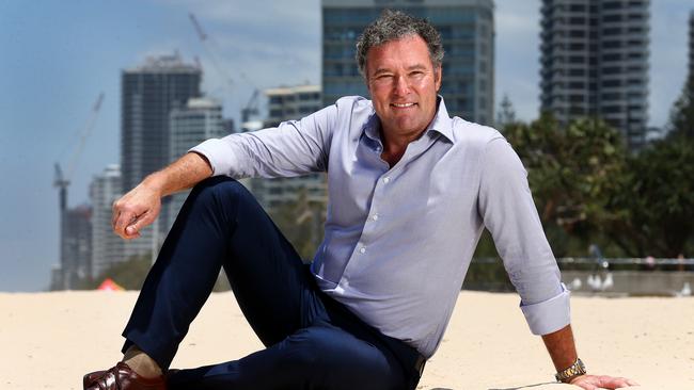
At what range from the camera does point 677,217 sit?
127 feet

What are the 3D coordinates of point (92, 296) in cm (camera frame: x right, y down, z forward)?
(-210, 84, 1044)

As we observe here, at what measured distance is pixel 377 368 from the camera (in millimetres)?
3936

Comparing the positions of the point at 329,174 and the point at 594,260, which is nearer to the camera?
the point at 329,174

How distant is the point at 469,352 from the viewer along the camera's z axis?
295 inches

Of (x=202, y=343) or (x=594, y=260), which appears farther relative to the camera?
(x=594, y=260)

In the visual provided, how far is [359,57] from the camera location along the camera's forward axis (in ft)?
13.4

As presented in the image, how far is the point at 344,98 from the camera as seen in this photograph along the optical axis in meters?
4.30

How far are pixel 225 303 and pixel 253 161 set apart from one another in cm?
582

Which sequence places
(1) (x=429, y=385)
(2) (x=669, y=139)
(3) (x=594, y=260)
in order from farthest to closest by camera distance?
(2) (x=669, y=139), (3) (x=594, y=260), (1) (x=429, y=385)

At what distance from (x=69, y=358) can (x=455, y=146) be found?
3.88 metres

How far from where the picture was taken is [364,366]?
390 centimetres

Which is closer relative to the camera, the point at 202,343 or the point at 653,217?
the point at 202,343

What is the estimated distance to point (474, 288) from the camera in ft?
103

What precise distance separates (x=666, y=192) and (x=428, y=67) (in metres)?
35.8

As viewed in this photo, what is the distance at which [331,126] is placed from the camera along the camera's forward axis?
424 centimetres

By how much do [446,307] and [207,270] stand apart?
787 millimetres

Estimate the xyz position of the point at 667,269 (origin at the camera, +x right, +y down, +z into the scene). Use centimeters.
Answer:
(979, 226, 3853)

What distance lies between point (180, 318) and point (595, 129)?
125 ft

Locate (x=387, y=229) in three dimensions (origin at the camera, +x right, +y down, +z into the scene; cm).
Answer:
(12, 11, 393)

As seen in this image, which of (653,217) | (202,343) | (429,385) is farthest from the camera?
(653,217)

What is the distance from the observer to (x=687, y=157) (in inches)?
1563

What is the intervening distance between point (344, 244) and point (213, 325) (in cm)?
467
